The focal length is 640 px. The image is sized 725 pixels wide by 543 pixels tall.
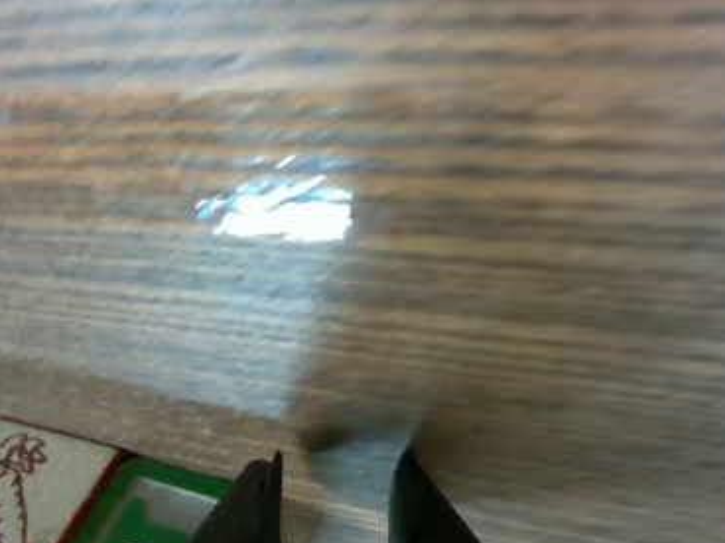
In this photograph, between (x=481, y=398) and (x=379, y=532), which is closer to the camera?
(x=481, y=398)

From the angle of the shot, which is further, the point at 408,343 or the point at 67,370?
the point at 67,370

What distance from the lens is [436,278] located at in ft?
0.234

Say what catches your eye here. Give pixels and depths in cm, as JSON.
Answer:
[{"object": "carrot-faced cube", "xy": [8, 492], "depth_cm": 10.9}, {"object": "green-framed cube", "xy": [150, 538], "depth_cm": 10.2}]

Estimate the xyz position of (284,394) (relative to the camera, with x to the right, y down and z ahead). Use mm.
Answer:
(-11, 18, 92)

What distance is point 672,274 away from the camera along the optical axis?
0.063 m

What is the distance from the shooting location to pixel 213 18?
0.196 ft

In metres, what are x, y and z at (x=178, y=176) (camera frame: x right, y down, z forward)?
(-0.021, -0.011, 0.073)

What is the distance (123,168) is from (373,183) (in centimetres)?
3.1

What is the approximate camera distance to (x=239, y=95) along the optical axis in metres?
0.064

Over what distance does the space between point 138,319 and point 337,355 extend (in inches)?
1.19

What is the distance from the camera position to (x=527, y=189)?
6.2 cm

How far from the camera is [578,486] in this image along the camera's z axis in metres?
0.086

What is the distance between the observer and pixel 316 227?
0.072 meters

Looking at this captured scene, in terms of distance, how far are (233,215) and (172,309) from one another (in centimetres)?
2.1

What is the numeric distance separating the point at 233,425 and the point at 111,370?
22 millimetres

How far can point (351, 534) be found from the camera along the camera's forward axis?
0.111m

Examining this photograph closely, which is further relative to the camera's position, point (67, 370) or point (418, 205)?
point (67, 370)
